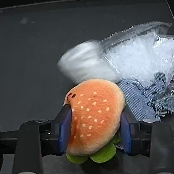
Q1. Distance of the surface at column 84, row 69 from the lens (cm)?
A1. I'd say 17.5 centimetres.

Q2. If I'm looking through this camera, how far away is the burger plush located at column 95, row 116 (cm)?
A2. Estimated at 12.6 centimetres.

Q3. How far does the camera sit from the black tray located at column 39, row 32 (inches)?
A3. It's roughly 10.4 inches from the lens.

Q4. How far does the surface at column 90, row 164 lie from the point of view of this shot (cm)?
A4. The depth is 18.2 centimetres.

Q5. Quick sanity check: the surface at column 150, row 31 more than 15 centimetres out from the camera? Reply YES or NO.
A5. YES

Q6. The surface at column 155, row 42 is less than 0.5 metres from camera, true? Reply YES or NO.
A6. YES

